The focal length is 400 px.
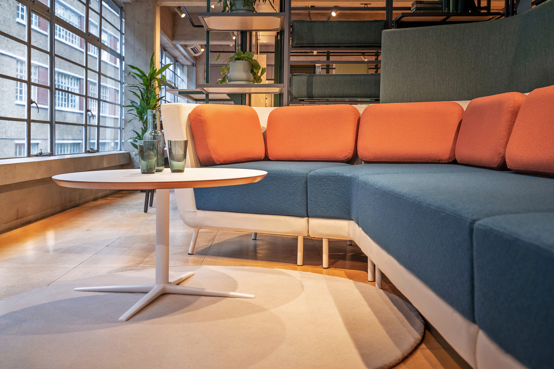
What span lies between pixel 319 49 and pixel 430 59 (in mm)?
882

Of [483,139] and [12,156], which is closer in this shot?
[483,139]

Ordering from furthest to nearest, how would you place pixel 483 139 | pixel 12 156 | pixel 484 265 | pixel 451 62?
pixel 12 156 → pixel 451 62 → pixel 483 139 → pixel 484 265

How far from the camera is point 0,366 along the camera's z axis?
40.0 inches

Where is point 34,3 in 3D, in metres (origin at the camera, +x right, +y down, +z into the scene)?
(-2.21, -1.65, 3.60)

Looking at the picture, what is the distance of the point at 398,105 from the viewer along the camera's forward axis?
7.88 ft

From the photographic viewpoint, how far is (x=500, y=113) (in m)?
1.76

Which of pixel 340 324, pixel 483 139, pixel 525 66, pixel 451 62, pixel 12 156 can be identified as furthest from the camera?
pixel 12 156

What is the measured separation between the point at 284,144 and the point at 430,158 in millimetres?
895

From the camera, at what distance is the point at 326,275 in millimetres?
1872

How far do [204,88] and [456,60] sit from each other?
189cm

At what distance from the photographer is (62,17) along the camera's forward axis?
14.0ft

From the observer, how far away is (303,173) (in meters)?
1.98

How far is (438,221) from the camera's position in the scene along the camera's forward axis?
0.85 metres

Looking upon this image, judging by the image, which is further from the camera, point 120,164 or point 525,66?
point 120,164

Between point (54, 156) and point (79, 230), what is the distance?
135 cm

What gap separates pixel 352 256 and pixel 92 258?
4.69 ft

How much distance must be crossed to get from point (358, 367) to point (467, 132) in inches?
59.6

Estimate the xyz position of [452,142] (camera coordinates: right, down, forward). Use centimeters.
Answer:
(100, -24, 224)

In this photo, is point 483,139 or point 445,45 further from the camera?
point 445,45

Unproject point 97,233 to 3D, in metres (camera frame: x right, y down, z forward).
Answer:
(-1.26, 0.34, 2.76)

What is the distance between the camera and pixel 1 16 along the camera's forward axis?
10.1ft

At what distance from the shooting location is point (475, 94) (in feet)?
8.33
